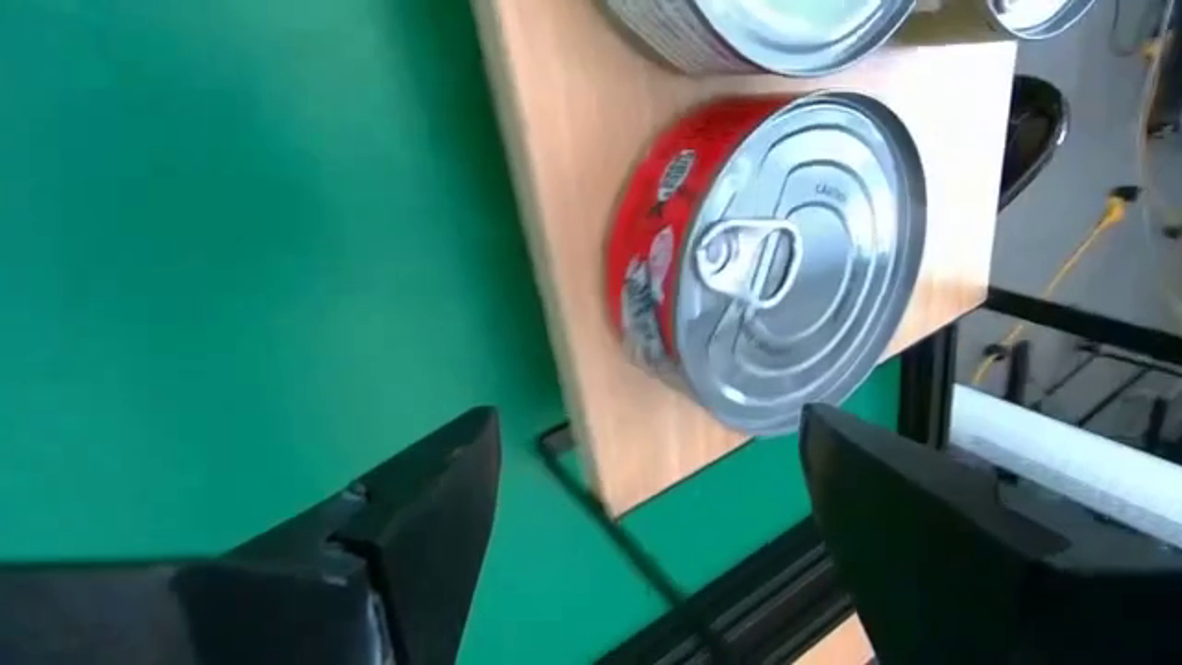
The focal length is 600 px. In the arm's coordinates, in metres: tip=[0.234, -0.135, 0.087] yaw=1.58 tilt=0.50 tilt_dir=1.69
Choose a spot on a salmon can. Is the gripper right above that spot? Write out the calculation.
Salmon can: pixel (769, 224)
Where the gripper would land: (480, 309)
Gap right in the image: about 0.046 m
Gap up in the image: about 0.033 m
Image right, in the arm's axes = (cos(yaw), sin(yaw)) = (cos(1.58), sin(1.58)) = (-0.009, 1.000)
Image up, in the arm's axes = (-sin(yaw), cos(yaw)) = (-1.000, -0.009)
Move = gap right * image right + gap up * image up = 0.046 * (-0.009, 1.000) + 0.033 * (-1.000, -0.009) = (-0.033, 0.046) m
Target = tip + move = (0.234, -0.135) + (-0.033, 0.046) = (0.201, -0.089) m
Distance to move = sqrt((-0.033)^2 + 0.046^2) = 0.057 m
Lined up (within 0.02 m)? 0.057 >= 0.02, so no
